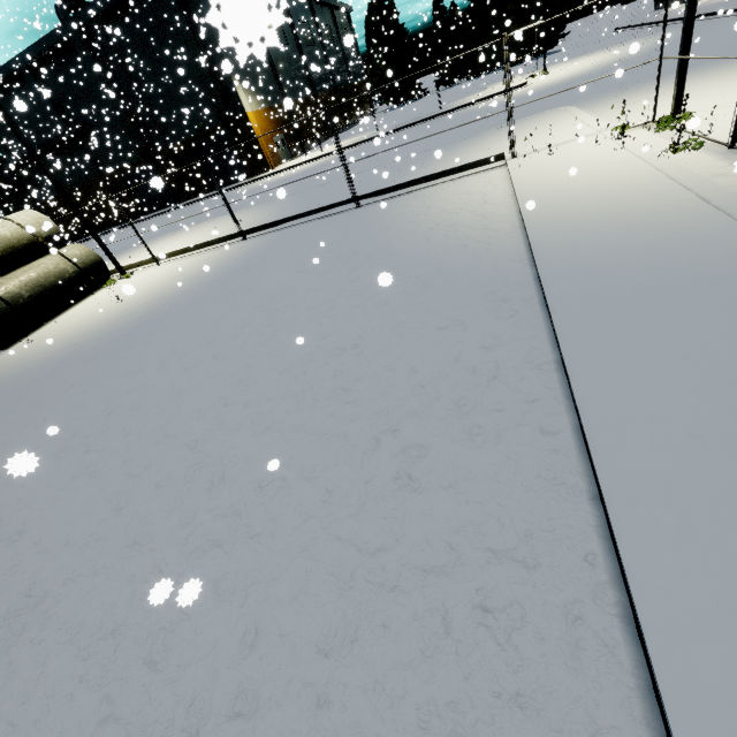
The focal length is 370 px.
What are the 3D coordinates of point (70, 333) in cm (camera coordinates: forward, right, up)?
(1212, -979, 115)

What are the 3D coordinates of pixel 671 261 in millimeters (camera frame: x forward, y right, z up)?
(4719, 3886, 1364)

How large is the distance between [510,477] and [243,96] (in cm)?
4157

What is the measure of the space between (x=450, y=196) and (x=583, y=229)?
5.37 metres

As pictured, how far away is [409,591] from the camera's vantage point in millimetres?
2803

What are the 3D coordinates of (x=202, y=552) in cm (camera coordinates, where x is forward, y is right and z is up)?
(367, -166, -183)

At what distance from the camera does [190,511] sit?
13.6 ft

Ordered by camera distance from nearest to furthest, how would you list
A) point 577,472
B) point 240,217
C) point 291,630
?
point 291,630 → point 577,472 → point 240,217

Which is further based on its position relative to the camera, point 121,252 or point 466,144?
point 121,252

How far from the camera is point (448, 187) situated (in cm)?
1154

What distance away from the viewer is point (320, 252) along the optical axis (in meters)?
10.4

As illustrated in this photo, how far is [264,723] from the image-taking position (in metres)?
2.45

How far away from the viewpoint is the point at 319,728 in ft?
7.68

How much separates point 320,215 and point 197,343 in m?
8.31

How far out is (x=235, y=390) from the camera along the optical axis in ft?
19.4

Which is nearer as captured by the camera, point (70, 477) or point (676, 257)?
point (676, 257)

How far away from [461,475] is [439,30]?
220 ft

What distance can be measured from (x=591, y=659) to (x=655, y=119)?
13602 mm

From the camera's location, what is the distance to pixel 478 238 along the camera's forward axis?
7633mm

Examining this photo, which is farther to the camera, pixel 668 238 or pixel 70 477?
pixel 70 477

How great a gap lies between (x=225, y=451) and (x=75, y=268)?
15.9 m

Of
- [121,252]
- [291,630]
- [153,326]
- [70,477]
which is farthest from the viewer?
[121,252]

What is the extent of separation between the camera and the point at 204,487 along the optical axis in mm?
4391
